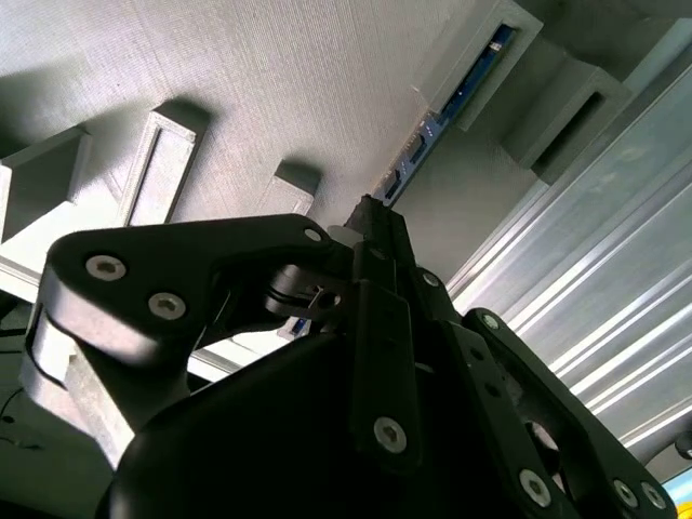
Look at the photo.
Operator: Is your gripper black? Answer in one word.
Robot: Yes
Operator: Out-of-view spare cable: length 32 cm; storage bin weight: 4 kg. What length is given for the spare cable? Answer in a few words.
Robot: 32 cm
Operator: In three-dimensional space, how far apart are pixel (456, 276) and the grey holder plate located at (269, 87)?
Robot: 11.5 cm
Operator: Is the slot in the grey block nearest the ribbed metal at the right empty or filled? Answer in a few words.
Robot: It looks empty.
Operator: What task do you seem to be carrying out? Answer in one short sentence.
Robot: I seem to be inserting a blue board into a grey slotted holder or taking it out.
